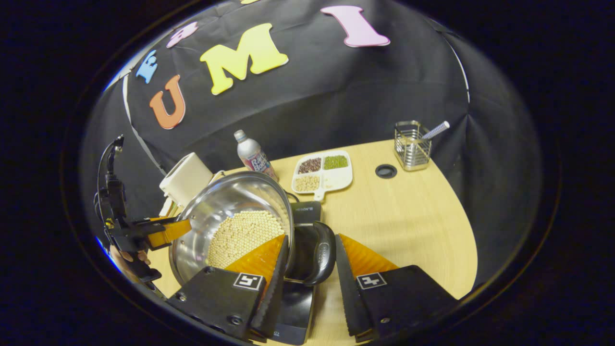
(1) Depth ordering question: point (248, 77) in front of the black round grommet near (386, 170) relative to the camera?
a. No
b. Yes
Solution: a
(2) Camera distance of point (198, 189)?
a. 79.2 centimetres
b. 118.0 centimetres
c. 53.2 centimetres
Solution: c
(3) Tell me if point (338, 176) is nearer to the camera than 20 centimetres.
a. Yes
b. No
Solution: b
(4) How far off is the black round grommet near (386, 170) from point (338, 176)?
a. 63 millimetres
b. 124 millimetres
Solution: b
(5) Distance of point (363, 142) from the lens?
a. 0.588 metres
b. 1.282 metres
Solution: a
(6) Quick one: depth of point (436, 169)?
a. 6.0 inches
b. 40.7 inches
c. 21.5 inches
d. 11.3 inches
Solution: d
